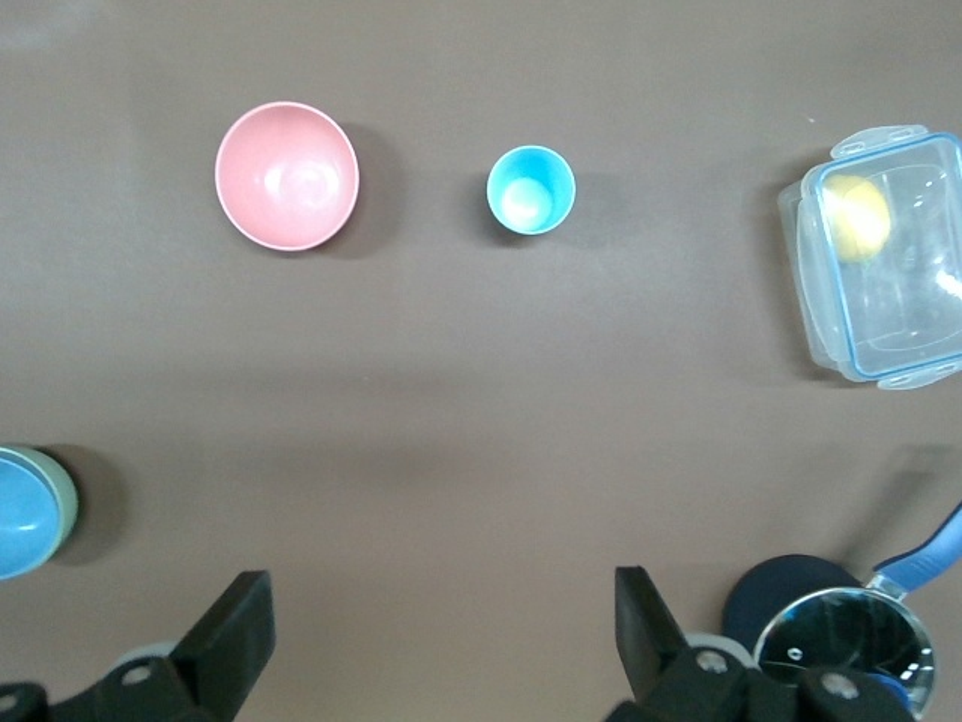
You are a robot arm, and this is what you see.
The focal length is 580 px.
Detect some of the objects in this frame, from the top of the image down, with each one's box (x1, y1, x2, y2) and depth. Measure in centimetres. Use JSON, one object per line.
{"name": "pink bowl", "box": [215, 102, 359, 251], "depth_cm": 57.7}
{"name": "clear plastic food container", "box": [779, 126, 962, 390], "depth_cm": 53.6}
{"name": "blue cup", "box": [487, 146, 576, 235], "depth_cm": 58.1}
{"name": "yellow ball", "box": [824, 174, 891, 262], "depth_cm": 53.4}
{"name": "blue bowl", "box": [0, 447, 78, 581], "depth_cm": 59.7}
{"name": "pot with blue handle", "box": [723, 504, 962, 719], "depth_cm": 54.3}

